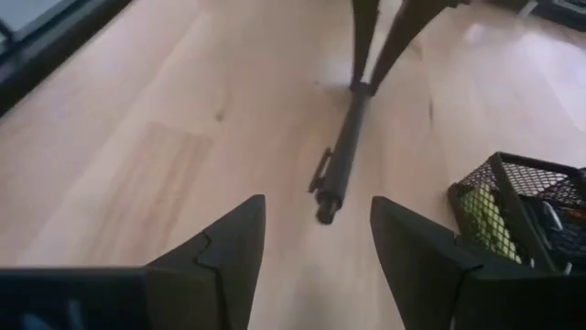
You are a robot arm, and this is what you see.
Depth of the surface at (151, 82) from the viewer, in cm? 17.5
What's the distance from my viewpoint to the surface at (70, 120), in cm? 14.7
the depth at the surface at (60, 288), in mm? 36
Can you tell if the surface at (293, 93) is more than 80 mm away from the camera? Yes.
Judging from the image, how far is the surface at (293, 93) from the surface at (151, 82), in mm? 86
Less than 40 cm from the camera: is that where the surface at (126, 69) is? Yes.
